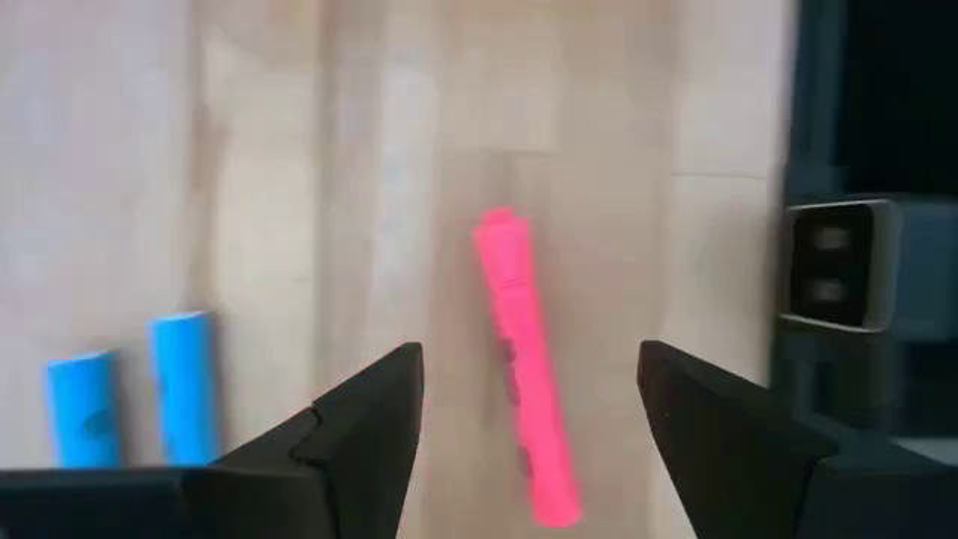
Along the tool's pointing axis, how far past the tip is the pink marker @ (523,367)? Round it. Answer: The pink marker @ (523,367) is 3 inches ahead.
